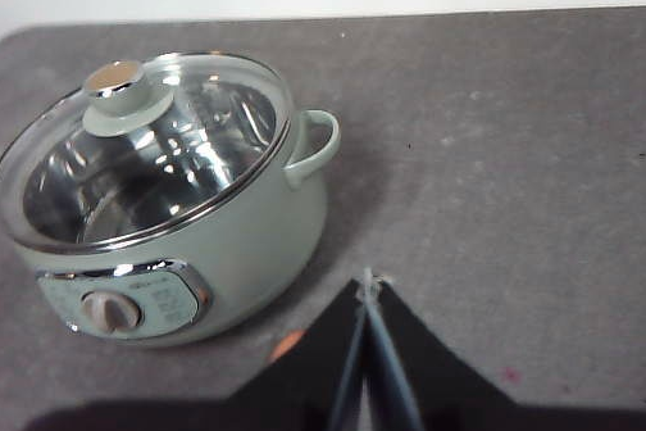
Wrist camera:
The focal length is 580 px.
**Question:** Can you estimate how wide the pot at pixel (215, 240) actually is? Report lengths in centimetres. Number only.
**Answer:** 22.0

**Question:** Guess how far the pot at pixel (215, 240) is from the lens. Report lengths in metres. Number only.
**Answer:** 0.396

